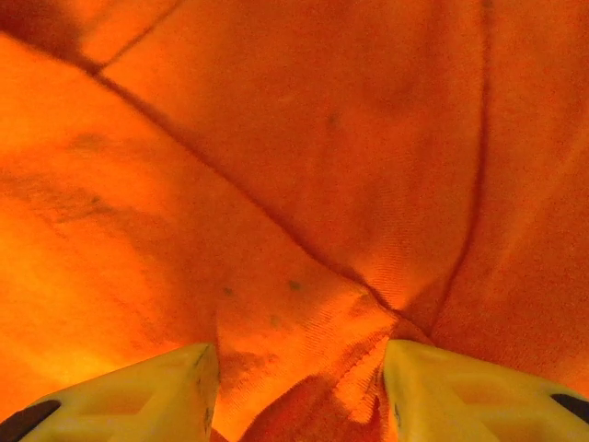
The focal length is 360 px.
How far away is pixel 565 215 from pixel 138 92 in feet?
0.374

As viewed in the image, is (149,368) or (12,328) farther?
(12,328)

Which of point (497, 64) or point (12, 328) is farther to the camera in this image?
point (12, 328)

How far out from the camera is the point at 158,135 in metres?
0.099

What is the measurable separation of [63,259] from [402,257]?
94 millimetres

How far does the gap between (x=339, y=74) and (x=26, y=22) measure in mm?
91

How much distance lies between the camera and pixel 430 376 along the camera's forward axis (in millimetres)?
71

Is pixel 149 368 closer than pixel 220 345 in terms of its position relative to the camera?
Yes

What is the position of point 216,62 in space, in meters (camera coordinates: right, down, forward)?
(-0.021, -0.042, 0.094)

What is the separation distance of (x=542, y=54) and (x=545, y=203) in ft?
0.111

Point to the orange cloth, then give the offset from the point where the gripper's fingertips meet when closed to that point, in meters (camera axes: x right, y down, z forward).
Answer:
(313,313), offset (0.003, -0.012, -0.001)

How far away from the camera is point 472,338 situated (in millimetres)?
88

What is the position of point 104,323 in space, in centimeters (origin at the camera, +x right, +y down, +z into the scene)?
(-5.4, 2.9, 10.1)

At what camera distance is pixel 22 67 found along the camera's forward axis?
102mm

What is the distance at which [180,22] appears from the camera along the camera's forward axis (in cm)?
9.3

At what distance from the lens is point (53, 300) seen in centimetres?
10.3

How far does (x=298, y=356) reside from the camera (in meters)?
0.094

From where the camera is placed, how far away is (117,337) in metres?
0.100
